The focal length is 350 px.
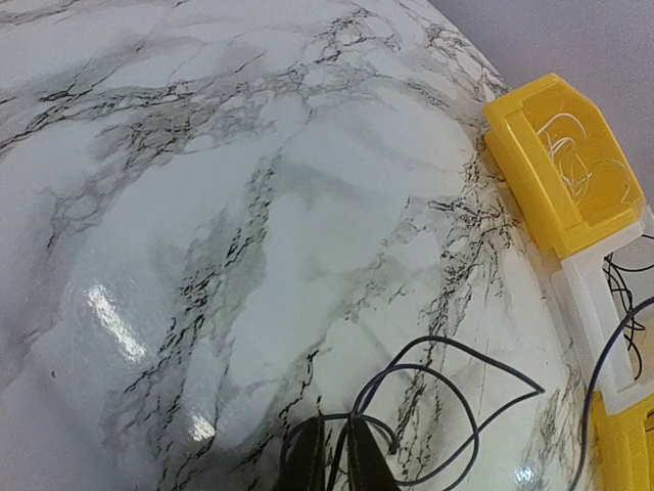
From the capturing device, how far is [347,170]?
0.16m

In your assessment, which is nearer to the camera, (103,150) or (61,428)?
(61,428)

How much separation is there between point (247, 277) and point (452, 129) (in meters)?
0.19

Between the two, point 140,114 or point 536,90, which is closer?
point 140,114

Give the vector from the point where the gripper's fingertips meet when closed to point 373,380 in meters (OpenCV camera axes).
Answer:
(0.015, -0.003, 0.036)

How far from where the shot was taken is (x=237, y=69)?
155 mm

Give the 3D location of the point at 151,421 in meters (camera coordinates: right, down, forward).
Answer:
(-0.056, 0.052, 0.088)

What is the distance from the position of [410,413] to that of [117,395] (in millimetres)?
111

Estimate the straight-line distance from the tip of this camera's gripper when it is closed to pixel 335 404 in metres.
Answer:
0.03

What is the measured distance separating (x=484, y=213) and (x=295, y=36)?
166 millimetres

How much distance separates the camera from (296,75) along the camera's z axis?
0.568 feet

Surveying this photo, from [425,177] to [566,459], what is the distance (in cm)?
21.5

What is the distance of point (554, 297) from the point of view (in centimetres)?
22.0

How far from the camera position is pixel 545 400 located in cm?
17.7

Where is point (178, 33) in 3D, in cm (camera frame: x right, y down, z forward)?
(-8.3, -11.7, 14.6)

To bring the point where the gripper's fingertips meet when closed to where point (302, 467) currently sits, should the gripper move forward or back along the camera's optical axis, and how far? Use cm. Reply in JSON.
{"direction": "back", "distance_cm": 2.6}

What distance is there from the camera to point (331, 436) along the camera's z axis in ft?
0.37

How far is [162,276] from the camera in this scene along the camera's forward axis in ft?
0.35

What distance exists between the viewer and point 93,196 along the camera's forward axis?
0.335 feet

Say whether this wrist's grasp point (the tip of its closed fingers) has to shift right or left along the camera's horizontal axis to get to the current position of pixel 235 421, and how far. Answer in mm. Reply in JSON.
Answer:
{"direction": "left", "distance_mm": 33}

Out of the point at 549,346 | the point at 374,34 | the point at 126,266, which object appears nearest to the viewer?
the point at 126,266

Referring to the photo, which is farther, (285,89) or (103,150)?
(285,89)

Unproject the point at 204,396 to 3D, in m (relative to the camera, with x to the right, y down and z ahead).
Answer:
(-0.041, 0.046, 0.099)

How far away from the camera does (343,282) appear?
5.48 inches

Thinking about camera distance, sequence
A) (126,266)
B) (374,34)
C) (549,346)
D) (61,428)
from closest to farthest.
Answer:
1. (61,428)
2. (126,266)
3. (549,346)
4. (374,34)

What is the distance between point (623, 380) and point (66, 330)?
301 mm

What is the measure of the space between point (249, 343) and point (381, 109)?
6.12 inches
